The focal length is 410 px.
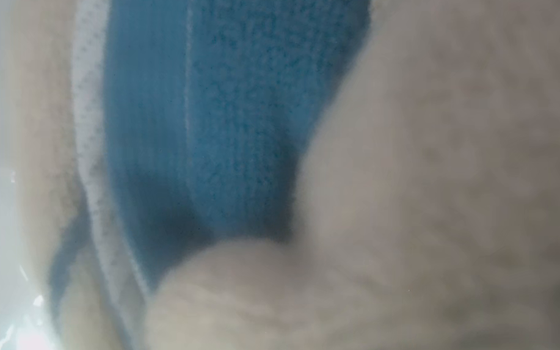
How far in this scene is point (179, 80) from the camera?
7.2cm

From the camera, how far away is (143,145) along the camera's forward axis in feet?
0.242

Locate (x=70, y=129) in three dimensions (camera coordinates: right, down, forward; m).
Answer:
(-0.042, -0.008, 0.075)

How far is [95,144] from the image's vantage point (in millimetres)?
74

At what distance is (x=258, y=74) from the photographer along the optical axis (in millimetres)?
74

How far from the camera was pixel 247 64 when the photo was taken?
0.073m

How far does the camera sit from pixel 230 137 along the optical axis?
0.075 m

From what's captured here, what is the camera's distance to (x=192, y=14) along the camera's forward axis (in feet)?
0.229

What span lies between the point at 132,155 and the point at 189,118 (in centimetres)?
1.3

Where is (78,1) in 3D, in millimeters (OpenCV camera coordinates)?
(-40, -32, 74)

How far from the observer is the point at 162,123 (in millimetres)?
73
